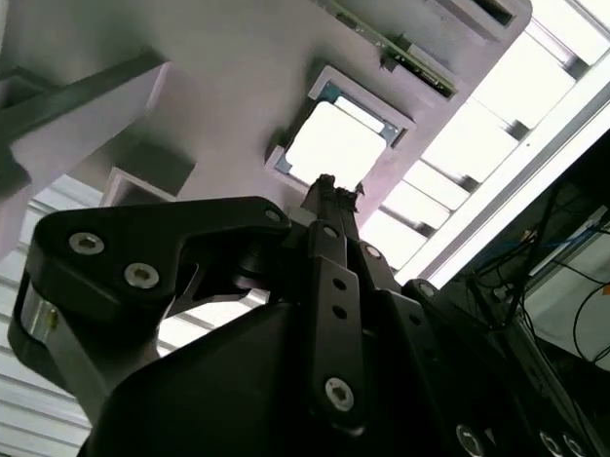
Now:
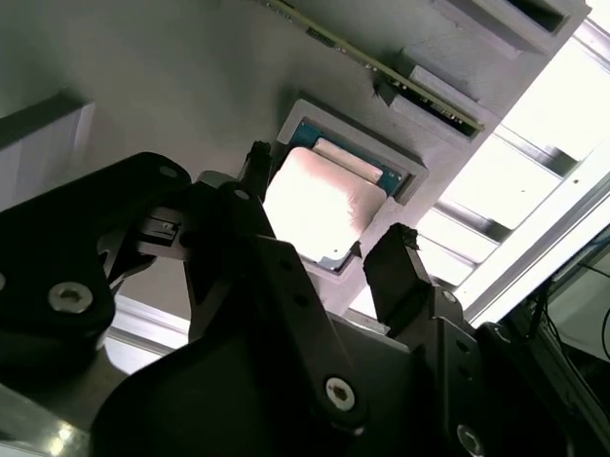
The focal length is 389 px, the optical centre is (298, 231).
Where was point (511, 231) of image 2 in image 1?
[479, 184]
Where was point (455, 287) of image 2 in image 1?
[435, 231]
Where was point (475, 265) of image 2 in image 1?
[451, 212]
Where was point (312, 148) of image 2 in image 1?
[333, 103]
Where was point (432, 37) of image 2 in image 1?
[424, 26]
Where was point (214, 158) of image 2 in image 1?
[257, 109]
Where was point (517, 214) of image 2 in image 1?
[485, 170]
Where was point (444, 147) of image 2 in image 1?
[430, 110]
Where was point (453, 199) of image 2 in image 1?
[436, 154]
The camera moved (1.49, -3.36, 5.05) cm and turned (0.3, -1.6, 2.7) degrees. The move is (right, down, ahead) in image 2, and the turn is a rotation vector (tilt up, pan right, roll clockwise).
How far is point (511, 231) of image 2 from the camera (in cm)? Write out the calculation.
Same point in image 1: (479, 184)
Lens distortion: small
Corrected for the turn = (479, 184) rotated by (-0.3, 1.6, -2.7) degrees = (490, 177)
Disparity in y = 177 - 231 = -54 px
Pixels from centre = 177 - 231 = -54 px
Depth = (focal length * move down - pixels from centre * move ahead) / disparity = (389 * (-3.36) - (-54) * 5.05) / (-54) = (-1307.04 - (-272.7)) / (-54) = -1034.34 / (-54) = 19.2 cm
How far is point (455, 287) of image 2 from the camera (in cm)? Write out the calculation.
Same point in image 1: (435, 231)
Lens distortion: small
Corrected for the turn = (435, 231) rotated by (-0.3, 1.6, -2.7) degrees = (447, 226)
Disparity in y = 226 - 287 = -61 px
Pixels from centre = 226 - 231 = -5 px
Depth = (focal length * move down - pixels from centre * move ahead) / disparity = (389 * (-3.36) - (-5) * 5.05) / (-61) = (-1307.04 - (-25.25)) / (-61) = -1281.79 / (-61) = 21.0 cm
